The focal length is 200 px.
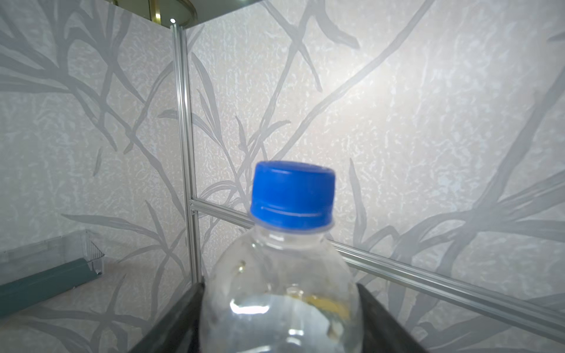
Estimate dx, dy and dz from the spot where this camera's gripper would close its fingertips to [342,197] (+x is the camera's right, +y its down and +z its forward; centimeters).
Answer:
(16.1, -0.6, 38.1)

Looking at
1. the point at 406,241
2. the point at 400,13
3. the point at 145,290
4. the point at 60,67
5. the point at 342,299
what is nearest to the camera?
the point at 342,299

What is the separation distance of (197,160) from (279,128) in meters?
0.366

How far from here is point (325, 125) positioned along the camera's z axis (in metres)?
0.467

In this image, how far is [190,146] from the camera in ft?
2.377

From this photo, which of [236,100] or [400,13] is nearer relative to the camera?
[400,13]

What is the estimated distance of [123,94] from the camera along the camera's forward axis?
555 mm

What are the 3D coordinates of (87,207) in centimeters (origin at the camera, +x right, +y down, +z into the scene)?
(-49.7, 7.4, 52.6)

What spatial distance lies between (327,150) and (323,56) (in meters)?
0.193

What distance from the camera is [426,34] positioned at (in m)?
0.345

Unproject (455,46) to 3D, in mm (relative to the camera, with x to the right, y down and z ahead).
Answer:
(299, -203, 329)

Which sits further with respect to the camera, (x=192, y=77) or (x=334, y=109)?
(x=192, y=77)

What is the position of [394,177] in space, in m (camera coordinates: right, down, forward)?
(0.247, 0.000, 0.411)

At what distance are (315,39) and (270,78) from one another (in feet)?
0.448

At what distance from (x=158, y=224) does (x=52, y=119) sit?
37.9cm

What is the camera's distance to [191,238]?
78.8 cm

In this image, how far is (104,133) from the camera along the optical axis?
0.534 meters

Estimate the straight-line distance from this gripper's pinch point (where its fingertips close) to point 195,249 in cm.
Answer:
80.6

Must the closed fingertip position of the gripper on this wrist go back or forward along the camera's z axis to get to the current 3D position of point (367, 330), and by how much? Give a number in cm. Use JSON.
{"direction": "back", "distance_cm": 1.9}

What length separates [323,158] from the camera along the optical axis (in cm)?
48.3

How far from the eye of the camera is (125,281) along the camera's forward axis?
62.6 cm

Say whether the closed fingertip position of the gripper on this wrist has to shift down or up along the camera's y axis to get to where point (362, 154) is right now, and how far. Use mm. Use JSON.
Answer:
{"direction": "up", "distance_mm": 99}

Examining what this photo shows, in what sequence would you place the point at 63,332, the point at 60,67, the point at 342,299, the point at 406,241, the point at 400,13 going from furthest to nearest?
the point at 63,332, the point at 60,67, the point at 406,241, the point at 400,13, the point at 342,299

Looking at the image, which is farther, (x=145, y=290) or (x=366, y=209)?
(x=145, y=290)

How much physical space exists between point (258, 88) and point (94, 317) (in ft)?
2.517

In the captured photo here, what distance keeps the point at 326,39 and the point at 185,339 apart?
512 millimetres

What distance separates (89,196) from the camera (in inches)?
20.69
